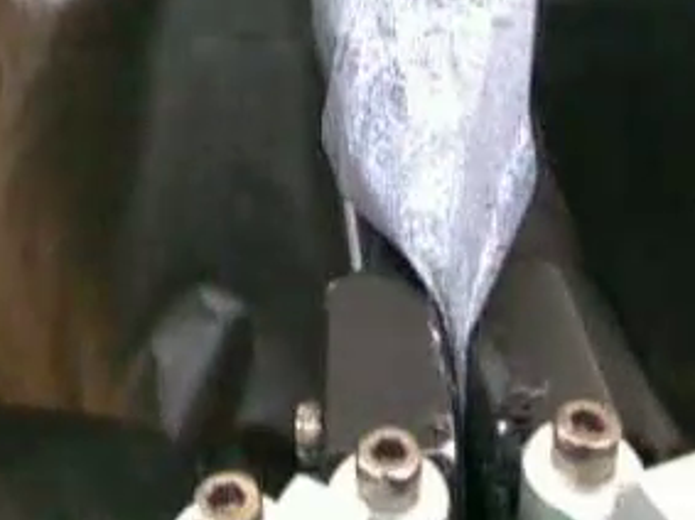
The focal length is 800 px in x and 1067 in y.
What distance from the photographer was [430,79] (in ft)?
0.381

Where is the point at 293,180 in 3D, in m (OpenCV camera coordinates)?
(-0.022, -0.024, 0.320)

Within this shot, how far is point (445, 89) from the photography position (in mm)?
116

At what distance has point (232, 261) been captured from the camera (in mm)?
343

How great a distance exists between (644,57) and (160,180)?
0.197 m

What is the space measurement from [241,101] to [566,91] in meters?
0.128

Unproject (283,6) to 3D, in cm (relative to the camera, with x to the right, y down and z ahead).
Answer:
(-2.4, -7.1, 29.7)

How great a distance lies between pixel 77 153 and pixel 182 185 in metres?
0.049

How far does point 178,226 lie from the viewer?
1.133 feet

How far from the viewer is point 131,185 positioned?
342mm

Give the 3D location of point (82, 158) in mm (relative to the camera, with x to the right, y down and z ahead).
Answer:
(-115, -33, 344)

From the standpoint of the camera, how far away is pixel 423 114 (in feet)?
0.381

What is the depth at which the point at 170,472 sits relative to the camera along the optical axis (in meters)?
0.370

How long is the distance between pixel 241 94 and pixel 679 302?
0.172 meters

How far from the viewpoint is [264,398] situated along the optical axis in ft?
1.190

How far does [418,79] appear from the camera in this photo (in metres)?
0.116
